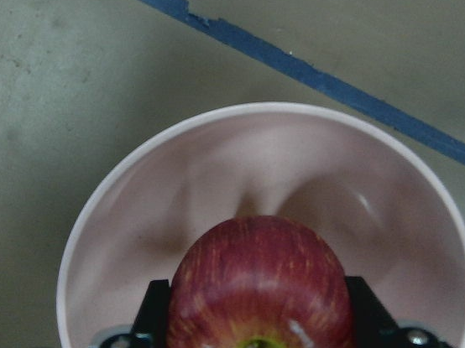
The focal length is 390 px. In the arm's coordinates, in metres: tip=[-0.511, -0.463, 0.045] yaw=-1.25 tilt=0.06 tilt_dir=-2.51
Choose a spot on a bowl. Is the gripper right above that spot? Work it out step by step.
Bowl: at (312, 165)
Spot straight below the gripper: (254, 295)
Error right in the picture ≈ 0.033 m
Error up in the picture ≈ 0.046 m
Picture right, in the arm's axes = (cos(yaw), sin(yaw)) = (cos(-1.25), sin(-1.25)) = (0.315, -0.949)
Picture up, in the arm's axes = (-sin(yaw), cos(yaw)) = (0.949, 0.315)
Move = error right × picture right + error up × picture up = 0.033 × (0.315, -0.949) + 0.046 × (0.949, 0.315) = (0.054, -0.017) m
Target = tip + move = (-0.511, -0.463) + (0.054, -0.017) = (-0.457, -0.480) m
Distance to move = √(0.054² + (-0.017)²) = 0.057 m
Lined up (within 0.02 m)? 0.057 ≥ 0.02, so no
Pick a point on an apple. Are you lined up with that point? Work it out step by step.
Apple: at (258, 289)
Spot straight below the gripper: (254, 295)
Error right in the picture ≈ -0.002 m
Error up in the picture ≈ 0.020 m
Picture right, in the arm's axes = (cos(yaw), sin(yaw)) = (cos(-1.25), sin(-1.25)) = (0.315, -0.949)
Picture up, in the arm's axes = (-sin(yaw), cos(yaw)) = (0.949, 0.315)
Move = error right × picture right + error up × picture up = -0.002 × (0.315, -0.949) + 0.020 × (0.949, 0.315) = (0.018, 0.008) m
Target = tip + move = (-0.511, -0.463) + (0.018, 0.008) = (-0.493, -0.455) m
Distance to move = √(0.018² + 0.008²) = 0.01970 m
Lined up (within 0.02 m)? 0.01970 < 0.02, so yes
